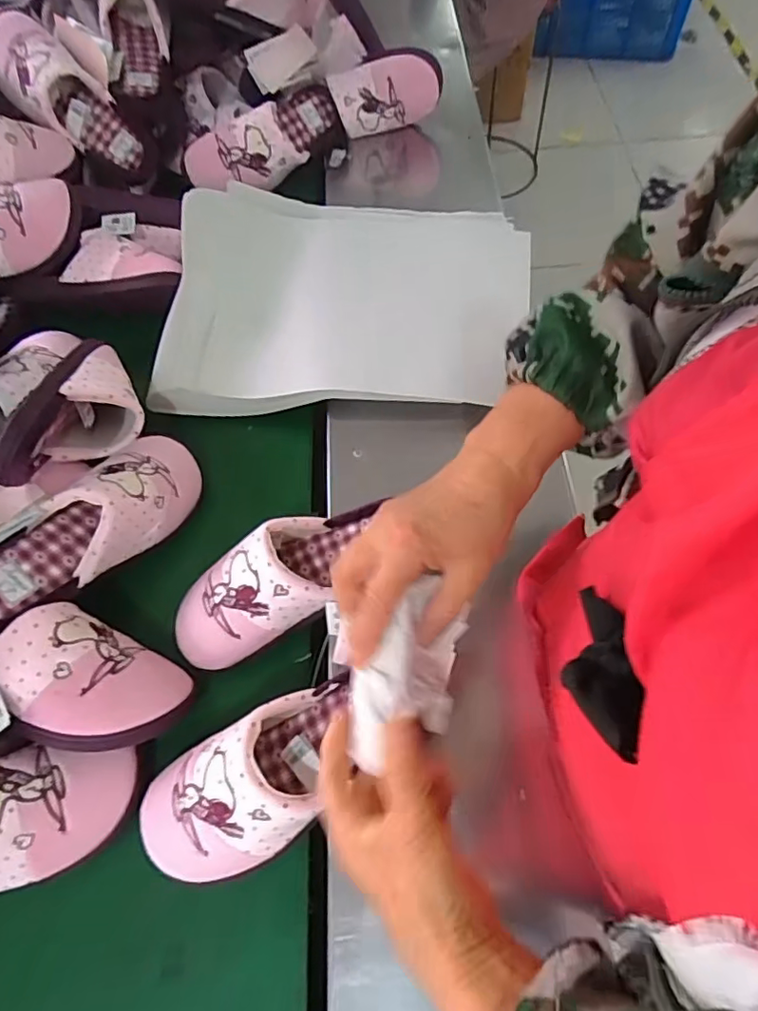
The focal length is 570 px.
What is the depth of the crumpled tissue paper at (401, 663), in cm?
32.7
